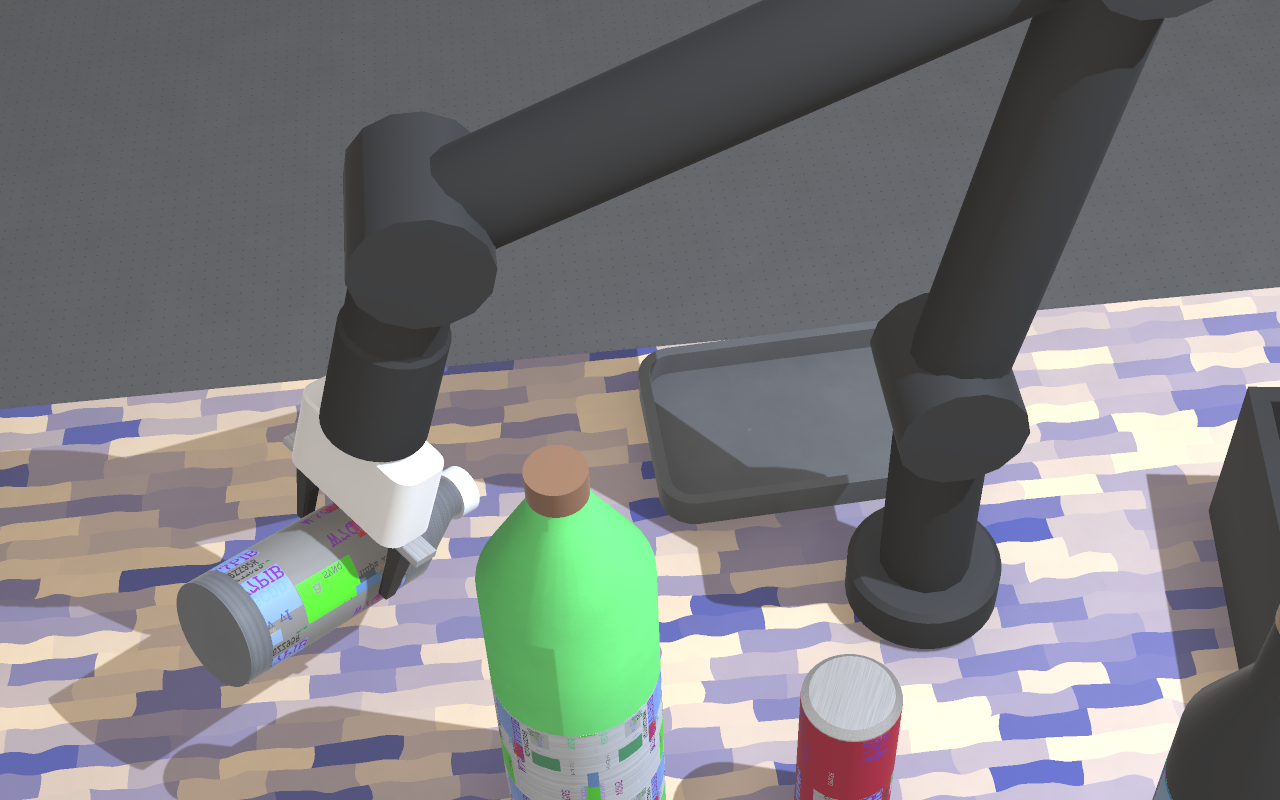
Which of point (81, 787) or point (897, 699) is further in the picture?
point (81, 787)

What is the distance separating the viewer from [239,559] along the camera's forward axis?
102.8cm

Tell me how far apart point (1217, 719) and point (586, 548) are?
30.1 centimetres

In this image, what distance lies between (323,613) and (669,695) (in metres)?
0.22

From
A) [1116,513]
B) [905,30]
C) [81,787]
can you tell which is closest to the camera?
[905,30]

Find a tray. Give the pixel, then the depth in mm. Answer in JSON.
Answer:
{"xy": [766, 423], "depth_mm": 1266}

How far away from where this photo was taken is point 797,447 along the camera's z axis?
4.104 ft

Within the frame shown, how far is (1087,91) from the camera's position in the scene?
2.783 feet

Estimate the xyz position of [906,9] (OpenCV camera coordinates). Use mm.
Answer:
(116, -169, 811)

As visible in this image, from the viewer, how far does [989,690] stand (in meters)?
1.12

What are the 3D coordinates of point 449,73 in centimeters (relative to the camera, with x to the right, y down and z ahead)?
(-25.5, -43.7, 250.5)

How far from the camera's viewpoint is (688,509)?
120.4 centimetres

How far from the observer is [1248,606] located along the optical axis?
111.0cm

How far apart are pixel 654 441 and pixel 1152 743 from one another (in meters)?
0.37

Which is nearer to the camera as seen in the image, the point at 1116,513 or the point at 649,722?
the point at 649,722

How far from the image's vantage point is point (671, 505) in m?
1.21

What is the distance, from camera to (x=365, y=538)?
41.62 inches

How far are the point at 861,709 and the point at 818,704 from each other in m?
0.02
